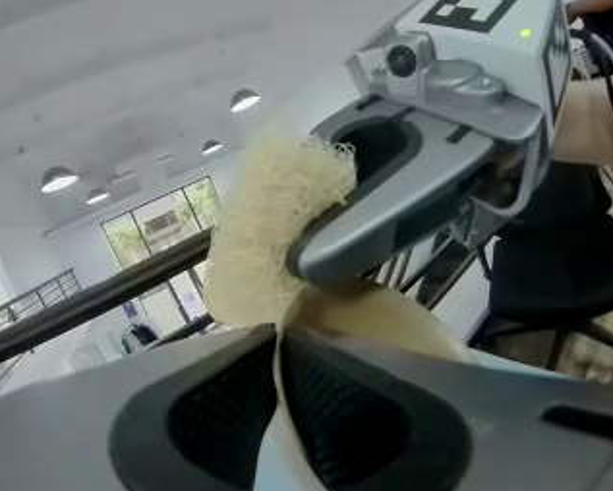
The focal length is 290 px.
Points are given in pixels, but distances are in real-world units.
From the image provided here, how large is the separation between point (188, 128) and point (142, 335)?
19.508ft

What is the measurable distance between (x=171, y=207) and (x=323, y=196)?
7192mm

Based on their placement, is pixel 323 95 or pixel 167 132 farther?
pixel 167 132

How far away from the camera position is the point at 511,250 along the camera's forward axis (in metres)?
1.061

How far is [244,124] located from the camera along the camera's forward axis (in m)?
6.576

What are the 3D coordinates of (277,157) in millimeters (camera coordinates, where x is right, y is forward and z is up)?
(-12, 114, 36)

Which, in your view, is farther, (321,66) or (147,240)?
(147,240)

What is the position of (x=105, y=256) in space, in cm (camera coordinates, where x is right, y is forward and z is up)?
(-485.0, 621.2, -44.7)

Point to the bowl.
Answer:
[405,317]

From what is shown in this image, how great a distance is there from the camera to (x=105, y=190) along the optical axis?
564.3 cm

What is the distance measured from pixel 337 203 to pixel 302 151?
0.028m

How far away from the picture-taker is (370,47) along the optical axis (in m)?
4.239

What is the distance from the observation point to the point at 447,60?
0.427ft

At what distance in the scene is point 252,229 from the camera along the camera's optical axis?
0.385 ft

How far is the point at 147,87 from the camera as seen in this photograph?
4257mm

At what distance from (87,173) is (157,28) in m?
4.039

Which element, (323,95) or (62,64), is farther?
(323,95)

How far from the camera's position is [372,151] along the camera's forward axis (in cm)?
16.5
